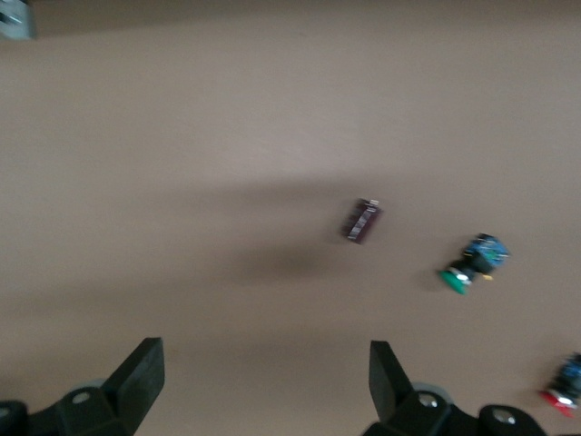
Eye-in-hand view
The image puts the red-capped switch at [560, 385] at a depth of 0.470 metres.
For the surface at [309, 402] versus the surface at [437, 104], the deeper object is the surface at [309, 402].
Seen from the camera, the green-capped switch at [467, 263] lies at a depth of 0.437 metres.
The depth at the surface at [100, 101] is 0.431 metres.
